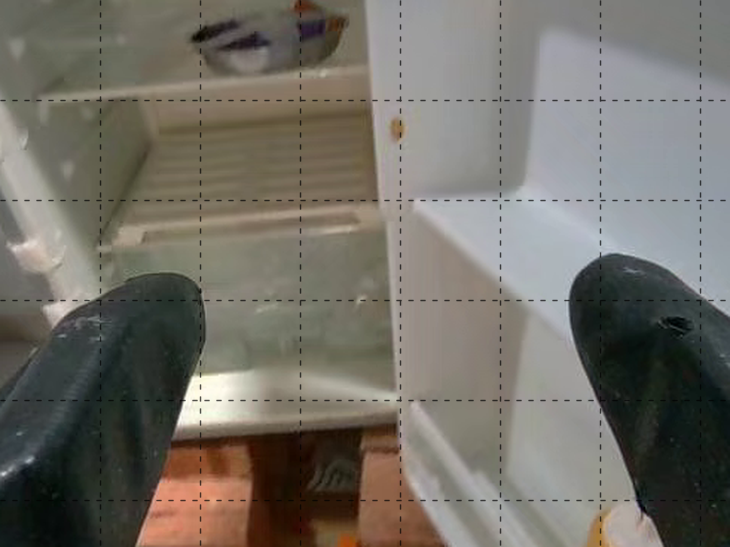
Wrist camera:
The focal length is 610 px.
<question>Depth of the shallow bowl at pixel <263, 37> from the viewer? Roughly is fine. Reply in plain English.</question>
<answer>The shallow bowl at pixel <263, 37> has a depth from the camera of 57 cm.</answer>
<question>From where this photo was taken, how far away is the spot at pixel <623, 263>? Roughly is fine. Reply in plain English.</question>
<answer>The depth of the spot at pixel <623, 263> is 10 cm.</answer>
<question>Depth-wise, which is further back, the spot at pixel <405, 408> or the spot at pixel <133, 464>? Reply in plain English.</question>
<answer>Comparing the spot at pixel <405, 408> with the spot at pixel <133, 464>, the object at greater depth is the spot at pixel <405, 408>.</answer>
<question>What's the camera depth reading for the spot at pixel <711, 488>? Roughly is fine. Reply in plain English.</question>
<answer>In this image, the depth of the spot at pixel <711, 488> is roughly 7 cm.</answer>
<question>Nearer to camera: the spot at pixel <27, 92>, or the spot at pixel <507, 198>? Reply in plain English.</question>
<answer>When the spot at pixel <27, 92> and the spot at pixel <507, 198> are compared by distance to the camera, the closer is the spot at pixel <507, 198>.</answer>
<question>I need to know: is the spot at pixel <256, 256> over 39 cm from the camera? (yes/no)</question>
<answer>Yes.</answer>
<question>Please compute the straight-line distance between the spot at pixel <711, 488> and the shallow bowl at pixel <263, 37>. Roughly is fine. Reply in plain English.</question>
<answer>From the spot at pixel <711, 488> to the shallow bowl at pixel <263, 37> it is 58 cm.</answer>
